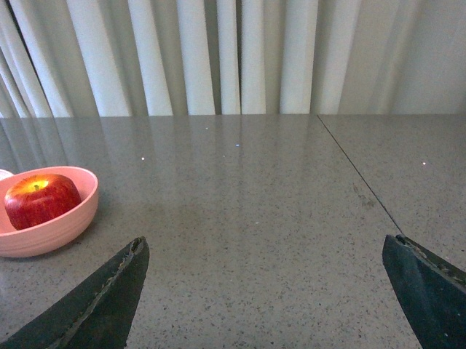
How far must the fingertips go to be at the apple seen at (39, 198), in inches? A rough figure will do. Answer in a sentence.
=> The apple seen at (39, 198) is located 12in from the end effector's fingertips.
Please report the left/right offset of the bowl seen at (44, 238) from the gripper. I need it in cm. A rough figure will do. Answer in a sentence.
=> The TCP must translate sideways to align with the bowl seen at (44, 238), by 19cm to the left.
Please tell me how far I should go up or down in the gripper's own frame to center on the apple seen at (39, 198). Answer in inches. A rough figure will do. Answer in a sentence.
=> In the gripper's own frame, the vertical correction needed to align with the apple seen at (39, 198) is 4in down.
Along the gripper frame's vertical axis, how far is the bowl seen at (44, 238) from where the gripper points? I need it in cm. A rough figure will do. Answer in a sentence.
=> In the end effector's frame, the vertical correction needed to align with the bowl seen at (44, 238) is 12cm down.
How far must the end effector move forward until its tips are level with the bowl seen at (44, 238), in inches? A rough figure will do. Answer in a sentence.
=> The axial distance from the jaws to the bowl seen at (44, 238) is 5in.
